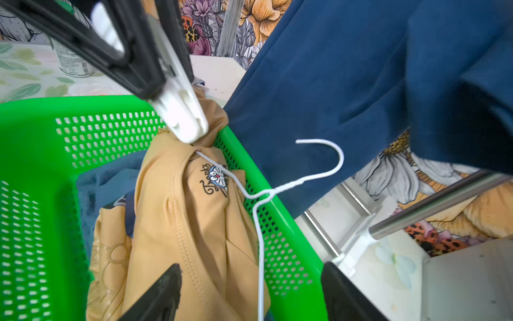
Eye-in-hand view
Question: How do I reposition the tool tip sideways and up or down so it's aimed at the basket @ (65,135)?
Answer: Left 22.3 centimetres and up 2.5 centimetres.

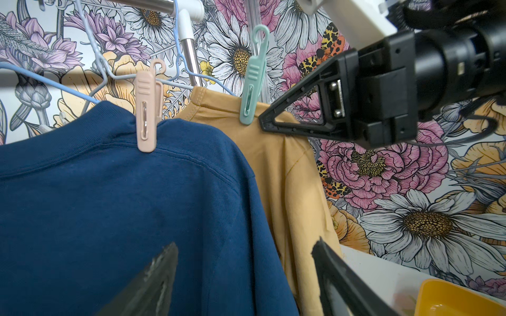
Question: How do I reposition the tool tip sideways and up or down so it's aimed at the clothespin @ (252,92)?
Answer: Right 0.4 centimetres and up 6.3 centimetres.

